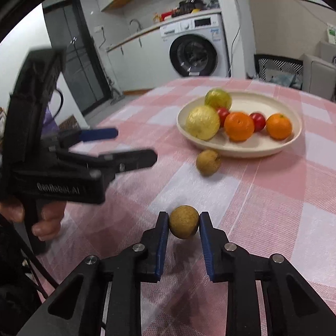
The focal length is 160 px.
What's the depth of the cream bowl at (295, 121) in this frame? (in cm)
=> About 17.7 centimeters.
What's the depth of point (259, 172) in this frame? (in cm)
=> About 16.2 centimeters.
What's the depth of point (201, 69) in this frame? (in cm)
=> About 119.2 centimeters.
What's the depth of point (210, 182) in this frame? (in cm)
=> About 17.2 centimeters.
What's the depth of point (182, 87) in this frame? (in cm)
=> About 44.9 centimeters.
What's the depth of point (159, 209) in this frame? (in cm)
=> About 16.7 centimeters.
